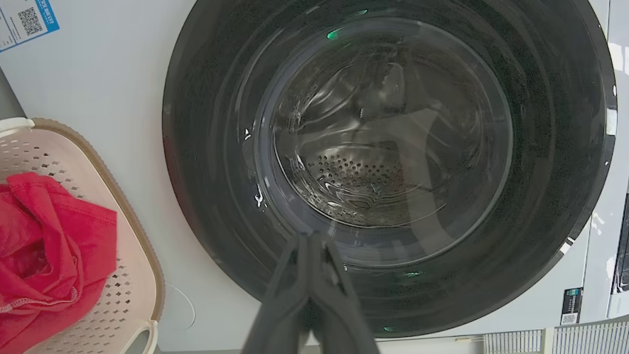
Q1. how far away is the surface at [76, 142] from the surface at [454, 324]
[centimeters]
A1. I'd say 47.5 centimeters.

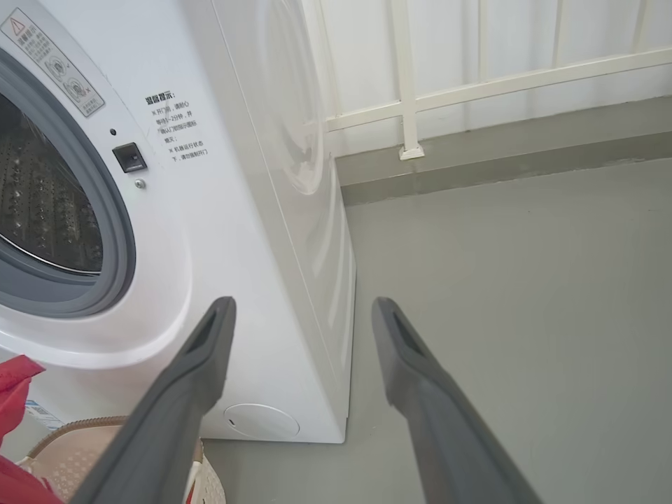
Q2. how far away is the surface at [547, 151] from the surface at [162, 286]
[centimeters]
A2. I'd say 96.0 centimeters.

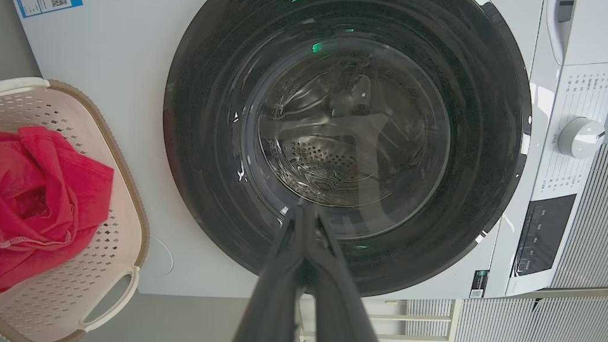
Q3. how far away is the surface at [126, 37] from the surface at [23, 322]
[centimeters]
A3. I'd say 35.9 centimeters.

